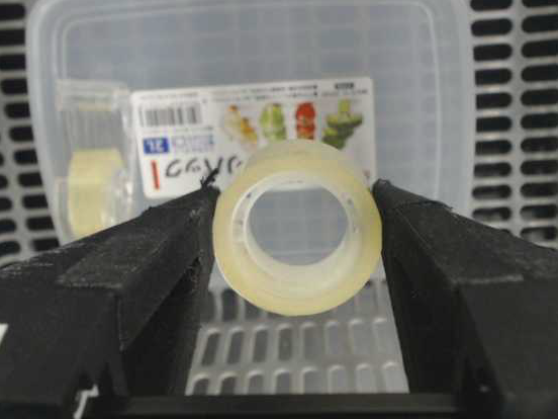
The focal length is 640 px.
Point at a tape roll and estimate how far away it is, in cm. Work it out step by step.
Pixel: (282, 287)
Endpoints: (213, 227), (380, 227)
Size in the image = 380 - 213 = 167 px
True size ~ 3.9 cm
Depth = focal length * true size / size in the image = 640 * 3.9 / 167 = 14.9 cm
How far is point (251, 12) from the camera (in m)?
0.295
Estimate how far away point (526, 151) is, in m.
0.391
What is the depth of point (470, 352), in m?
0.089
